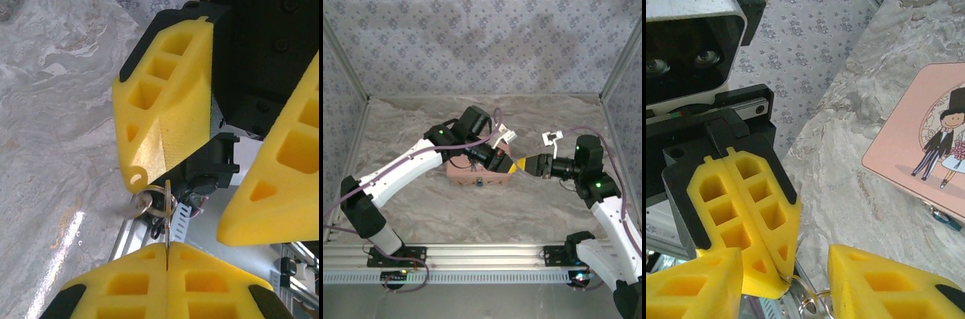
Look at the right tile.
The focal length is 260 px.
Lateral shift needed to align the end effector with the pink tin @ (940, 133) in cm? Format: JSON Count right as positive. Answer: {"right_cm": 18.6}
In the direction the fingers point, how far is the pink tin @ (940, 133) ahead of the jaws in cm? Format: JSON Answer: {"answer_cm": 21.7}
